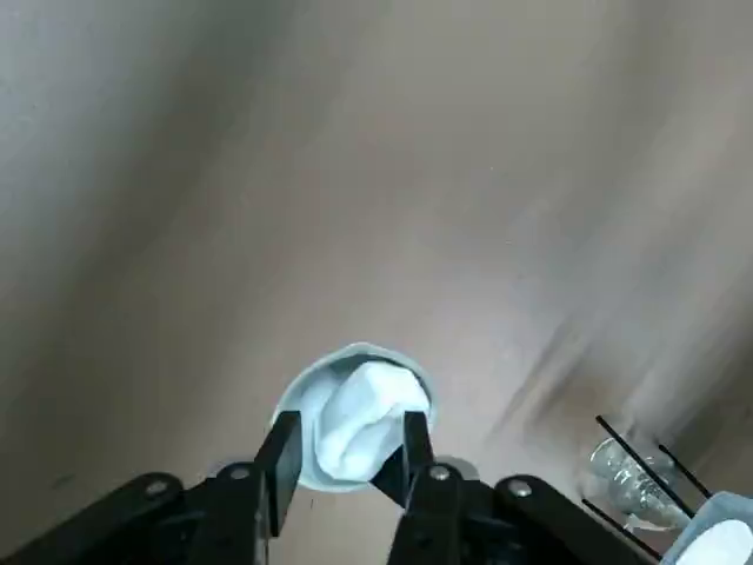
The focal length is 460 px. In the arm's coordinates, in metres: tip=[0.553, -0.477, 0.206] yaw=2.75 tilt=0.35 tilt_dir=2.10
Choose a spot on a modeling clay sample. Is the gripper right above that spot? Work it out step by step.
Modeling clay sample: at (357, 420)
Where the gripper would land: (354, 436)
Offset right in the image ≈ 0.001 m
Offset up in the image ≈ 0.007 m
Image right, in the arm's axes = (cos(yaw), sin(yaw)) = (cos(2.75), sin(2.75)) = (-0.924, 0.382)
Image up, in the arm's axes = (-sin(yaw), cos(yaw)) = (-0.382, -0.924)
Move = offset right × image right + offset up × image up = 0.001 × (-0.924, 0.382) + 0.007 × (-0.382, -0.924) = (-0.004, -0.006) m
Goal = tip + move = (0.553, -0.477) + (-0.004, -0.006) = (0.549, -0.483) m
Distance to move = √((-0.004)² + (-0.006)²) = 0.007 m
Lined up (within 0.02 m)? 0.007 < 0.02, so yes
